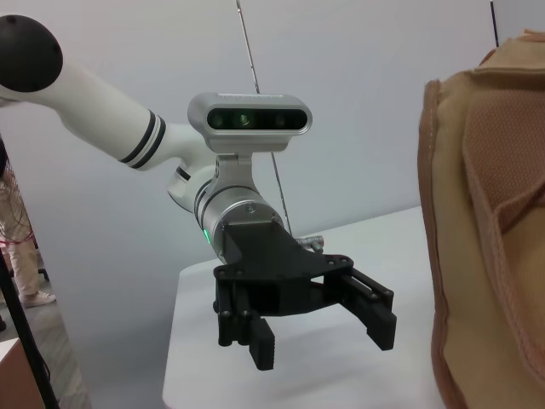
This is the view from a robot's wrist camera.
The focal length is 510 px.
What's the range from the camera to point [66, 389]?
approx. 202.0 centimetres
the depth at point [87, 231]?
approx. 82.0 centimetres
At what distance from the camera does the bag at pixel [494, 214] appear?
approx. 27.0 centimetres
